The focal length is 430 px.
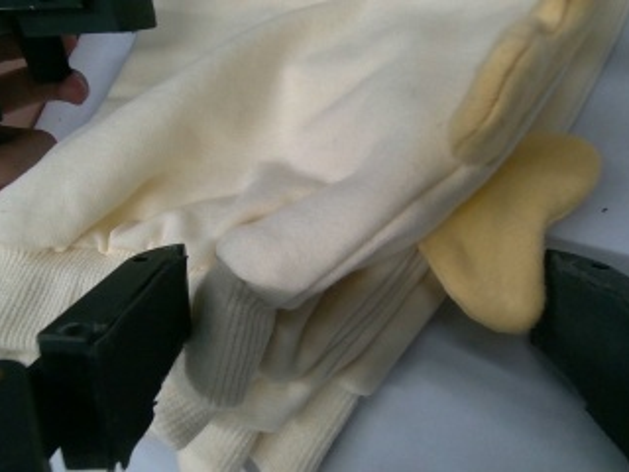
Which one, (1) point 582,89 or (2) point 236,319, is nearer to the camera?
(2) point 236,319

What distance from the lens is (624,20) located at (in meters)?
0.113

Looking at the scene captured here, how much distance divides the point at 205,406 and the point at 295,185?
54 millimetres

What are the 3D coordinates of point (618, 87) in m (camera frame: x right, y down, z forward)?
(0.079, -0.038, 0.109)

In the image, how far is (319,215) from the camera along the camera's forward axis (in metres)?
0.083

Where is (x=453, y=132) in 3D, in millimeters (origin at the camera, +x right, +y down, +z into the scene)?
(27, -20, 82)

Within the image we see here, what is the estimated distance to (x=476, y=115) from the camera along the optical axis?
0.262ft

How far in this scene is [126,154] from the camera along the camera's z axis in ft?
0.385

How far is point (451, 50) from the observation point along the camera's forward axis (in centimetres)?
9.7

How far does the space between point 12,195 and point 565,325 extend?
0.136 m

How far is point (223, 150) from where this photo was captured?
0.413 ft

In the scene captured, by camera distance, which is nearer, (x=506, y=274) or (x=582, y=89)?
(x=506, y=274)

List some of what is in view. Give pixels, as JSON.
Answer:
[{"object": "garment", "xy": [295, 197]}]

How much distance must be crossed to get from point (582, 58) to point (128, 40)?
0.259m

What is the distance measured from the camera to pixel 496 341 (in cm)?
10.8

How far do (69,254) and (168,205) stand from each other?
0.028 m

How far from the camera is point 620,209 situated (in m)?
0.101
